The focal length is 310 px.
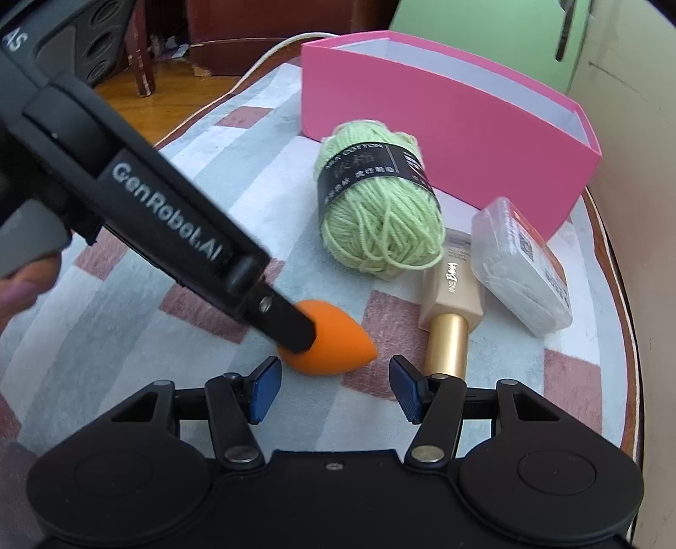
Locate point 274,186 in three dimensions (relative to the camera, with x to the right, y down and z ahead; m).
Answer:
(-0.052, -0.092, 0.260)

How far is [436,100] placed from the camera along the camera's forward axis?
0.673 ft

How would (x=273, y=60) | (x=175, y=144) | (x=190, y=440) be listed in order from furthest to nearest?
1. (x=273, y=60)
2. (x=175, y=144)
3. (x=190, y=440)

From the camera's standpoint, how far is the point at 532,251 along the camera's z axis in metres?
0.16

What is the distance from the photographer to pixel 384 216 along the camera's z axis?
0.509 feet

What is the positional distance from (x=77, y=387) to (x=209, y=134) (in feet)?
0.98

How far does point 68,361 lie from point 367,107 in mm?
313

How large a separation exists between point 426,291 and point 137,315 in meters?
0.19

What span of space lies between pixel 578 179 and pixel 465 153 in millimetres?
98

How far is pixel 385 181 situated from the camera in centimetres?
15.8

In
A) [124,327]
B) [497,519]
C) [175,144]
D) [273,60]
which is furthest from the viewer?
[273,60]

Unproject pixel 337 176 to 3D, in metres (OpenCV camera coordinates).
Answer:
(0.002, -0.067, 0.176)

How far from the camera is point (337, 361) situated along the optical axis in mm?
152

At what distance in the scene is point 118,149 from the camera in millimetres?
54

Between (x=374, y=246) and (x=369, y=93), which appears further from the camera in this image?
(x=369, y=93)

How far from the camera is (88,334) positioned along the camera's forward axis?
6.58 inches

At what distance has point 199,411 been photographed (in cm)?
8.2

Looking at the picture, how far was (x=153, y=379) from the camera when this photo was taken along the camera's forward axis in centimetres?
15.8

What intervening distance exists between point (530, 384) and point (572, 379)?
4.2 cm

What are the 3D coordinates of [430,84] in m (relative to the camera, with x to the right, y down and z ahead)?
(0.074, -0.161, 0.197)

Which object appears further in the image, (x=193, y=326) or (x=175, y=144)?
(x=175, y=144)

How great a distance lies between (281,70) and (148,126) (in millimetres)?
222

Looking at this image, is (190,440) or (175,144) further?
(175,144)
